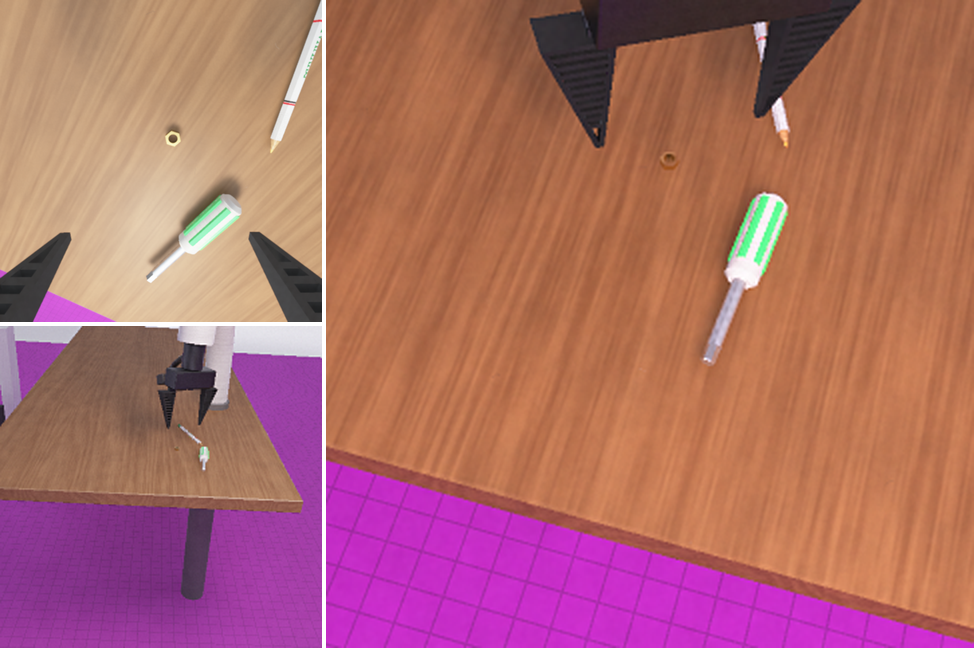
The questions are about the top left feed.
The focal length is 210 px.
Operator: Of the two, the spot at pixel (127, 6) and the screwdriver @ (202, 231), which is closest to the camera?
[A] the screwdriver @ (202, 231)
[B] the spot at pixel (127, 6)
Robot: B
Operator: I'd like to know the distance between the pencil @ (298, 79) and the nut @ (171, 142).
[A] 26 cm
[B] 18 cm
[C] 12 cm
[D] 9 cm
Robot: D
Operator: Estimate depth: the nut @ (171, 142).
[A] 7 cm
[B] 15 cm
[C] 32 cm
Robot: B
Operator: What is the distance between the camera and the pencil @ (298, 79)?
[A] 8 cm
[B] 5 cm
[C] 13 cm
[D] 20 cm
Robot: C
